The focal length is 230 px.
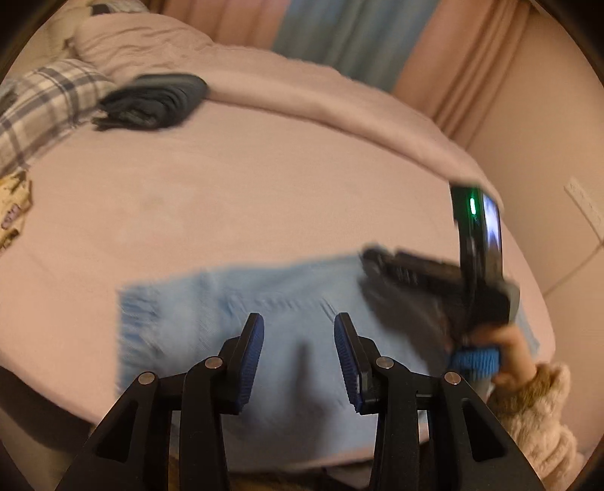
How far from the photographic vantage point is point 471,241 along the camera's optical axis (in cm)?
13.9

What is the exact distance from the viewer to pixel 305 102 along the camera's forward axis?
506 millimetres

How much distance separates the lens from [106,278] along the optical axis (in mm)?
158

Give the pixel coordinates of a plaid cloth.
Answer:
(41, 101)

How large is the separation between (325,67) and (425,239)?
41.18 inches

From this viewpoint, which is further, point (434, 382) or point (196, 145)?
point (196, 145)

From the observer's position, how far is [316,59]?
0.926m

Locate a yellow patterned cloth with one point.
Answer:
[11,212]

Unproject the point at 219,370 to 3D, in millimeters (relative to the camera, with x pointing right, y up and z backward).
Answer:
(-26, -37, -68)

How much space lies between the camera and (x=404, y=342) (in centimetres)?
21.8

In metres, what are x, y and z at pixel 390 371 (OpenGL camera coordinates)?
(0.031, -0.038, -0.069)

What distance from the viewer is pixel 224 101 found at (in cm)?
48.2

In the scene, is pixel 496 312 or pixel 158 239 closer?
pixel 496 312

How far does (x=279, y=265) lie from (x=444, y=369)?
0.221 m

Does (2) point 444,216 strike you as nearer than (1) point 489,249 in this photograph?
No

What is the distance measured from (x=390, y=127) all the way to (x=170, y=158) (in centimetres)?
58.2

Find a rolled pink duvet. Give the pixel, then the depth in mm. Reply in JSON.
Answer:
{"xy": [302, 98], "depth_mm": 501}

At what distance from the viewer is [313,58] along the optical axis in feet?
3.022

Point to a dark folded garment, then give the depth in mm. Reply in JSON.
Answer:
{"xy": [154, 100], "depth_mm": 290}

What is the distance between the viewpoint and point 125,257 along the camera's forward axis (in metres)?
0.178

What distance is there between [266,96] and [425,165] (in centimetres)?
51.4
